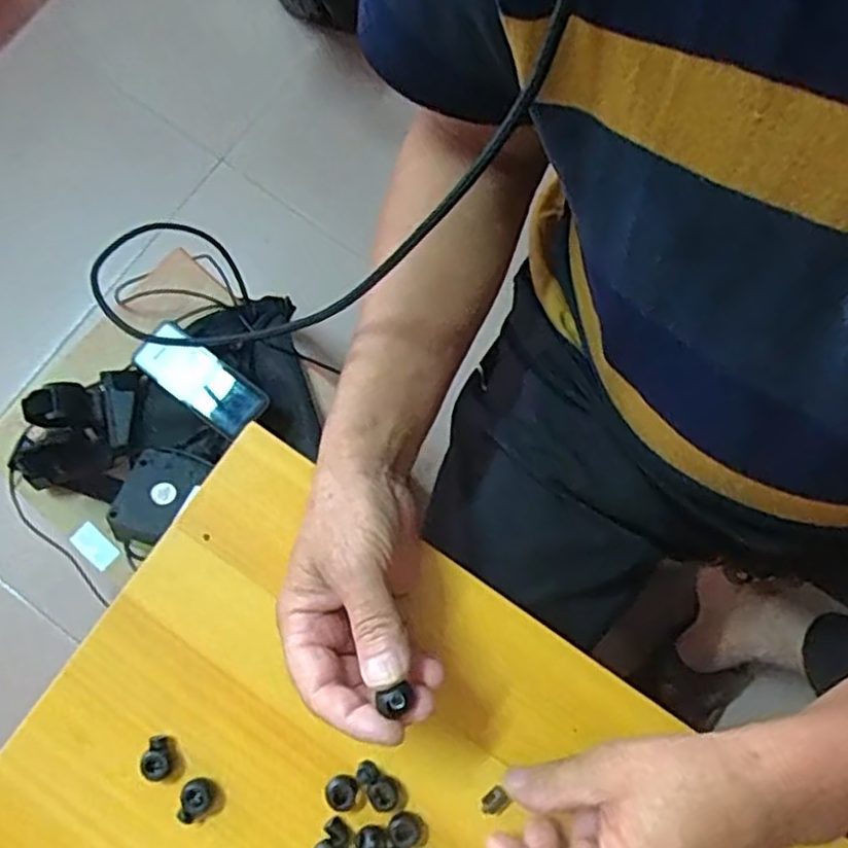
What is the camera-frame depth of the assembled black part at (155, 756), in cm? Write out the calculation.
Edges: (158, 735), (158, 782)
Actual size across the view ~ 2.5 cm
Size in the image = 782 - 735 = 47 px
Focal length ~ 730 px
Depth = focal length * actual size / size in the image = 730 * 2.5 / 47 = 38.8 cm
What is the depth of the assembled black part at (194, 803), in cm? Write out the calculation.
Edges: (195, 778), (195, 823)
Actual size across the view ~ 2.4 cm
Size in the image = 823 - 778 = 45 px
Depth = focal length * actual size / size in the image = 730 * 2.4 / 45 = 38.9 cm
